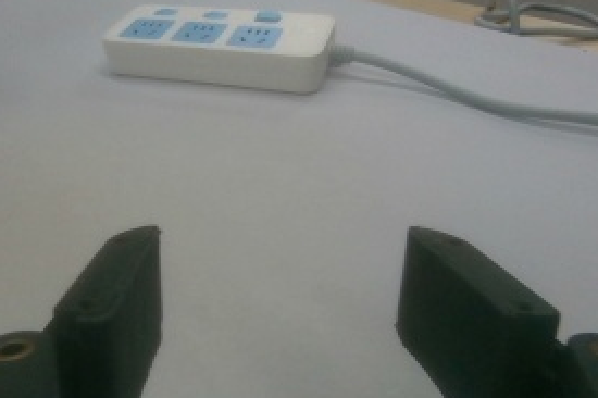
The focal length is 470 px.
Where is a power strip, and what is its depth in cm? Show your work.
Pixel: (244, 48)
Endpoints: (105, 36), (326, 55)
Span in the image = sqrt((326 - 105)^2 + (55 - 36)^2) = 222 px
Physical span: about 16.4 cm
Distance = focal length * physical span / span in the image = 470 * 16.4 / 222 = 34.7 cm
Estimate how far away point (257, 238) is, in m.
0.240
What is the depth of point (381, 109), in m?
0.315
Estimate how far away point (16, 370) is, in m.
0.062
